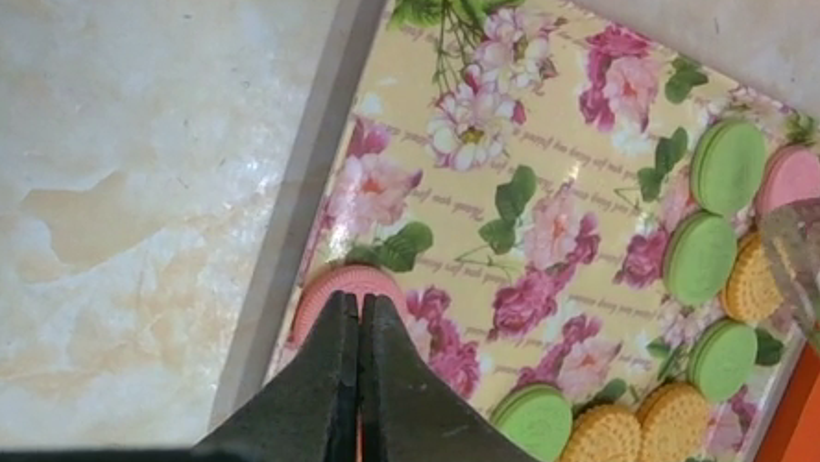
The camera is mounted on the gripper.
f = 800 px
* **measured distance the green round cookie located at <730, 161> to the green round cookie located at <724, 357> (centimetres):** 10.6
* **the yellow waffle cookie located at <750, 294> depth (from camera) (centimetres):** 39.9
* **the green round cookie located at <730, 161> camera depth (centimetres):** 37.1
